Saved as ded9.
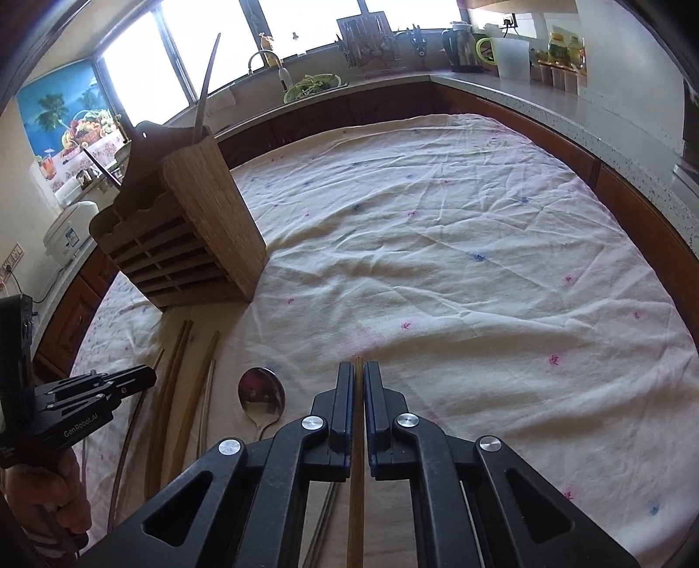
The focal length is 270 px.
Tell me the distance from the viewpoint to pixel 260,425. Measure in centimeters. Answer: 14.5 centimeters.
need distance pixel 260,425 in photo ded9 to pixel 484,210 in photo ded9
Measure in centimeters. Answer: I get 24.6 centimeters.
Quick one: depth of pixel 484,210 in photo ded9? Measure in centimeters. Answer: Looks like 21.4 centimeters.
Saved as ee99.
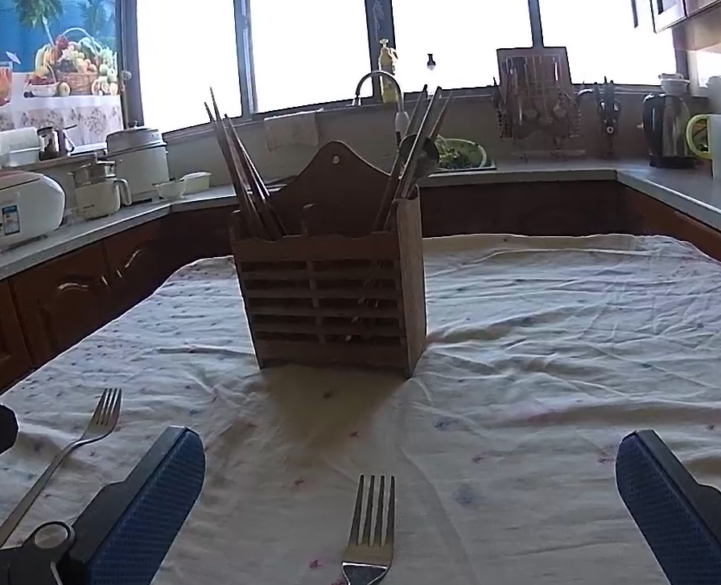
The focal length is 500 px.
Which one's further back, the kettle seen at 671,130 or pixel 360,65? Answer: Farther: pixel 360,65
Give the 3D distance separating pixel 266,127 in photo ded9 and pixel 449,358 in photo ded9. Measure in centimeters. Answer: About 121.3 centimeters apart.
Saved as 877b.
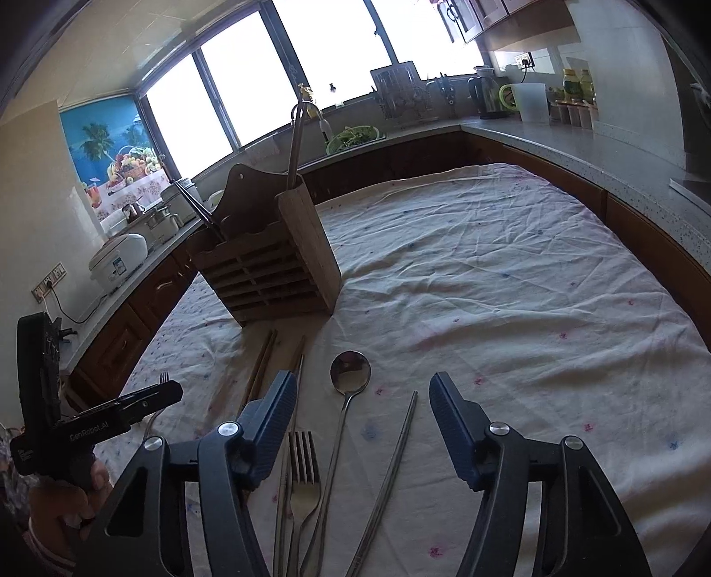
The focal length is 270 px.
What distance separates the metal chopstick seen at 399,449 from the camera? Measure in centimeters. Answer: Roughly 16.0 centimeters.
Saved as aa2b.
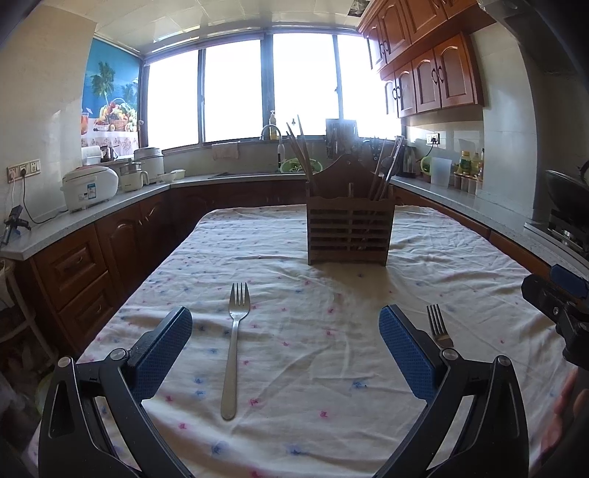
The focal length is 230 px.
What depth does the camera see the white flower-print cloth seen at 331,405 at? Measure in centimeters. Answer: Its depth is about 14.9 centimeters.
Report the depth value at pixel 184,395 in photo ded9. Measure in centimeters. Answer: Roughly 17.2 centimeters.
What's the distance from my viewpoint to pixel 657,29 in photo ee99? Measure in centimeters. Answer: Roughly 127.7 centimeters.
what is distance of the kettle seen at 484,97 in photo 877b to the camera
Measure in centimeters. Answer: The kettle seen at 484,97 in photo 877b sits about 88.5 centimeters away.
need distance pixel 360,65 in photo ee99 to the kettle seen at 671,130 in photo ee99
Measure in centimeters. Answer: Just about 134.0 centimeters.
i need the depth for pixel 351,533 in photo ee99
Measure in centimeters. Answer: Pixel 351,533 in photo ee99 sits about 22.8 centimeters away.
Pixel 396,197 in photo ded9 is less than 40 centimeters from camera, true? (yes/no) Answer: Yes
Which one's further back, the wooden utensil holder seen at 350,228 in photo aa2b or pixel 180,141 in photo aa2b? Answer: Pixel 180,141 in photo aa2b is deeper.
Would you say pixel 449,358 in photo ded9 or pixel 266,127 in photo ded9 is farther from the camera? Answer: Farther: pixel 266,127 in photo ded9
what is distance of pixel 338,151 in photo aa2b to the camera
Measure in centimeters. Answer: 160.6 centimeters from the camera.
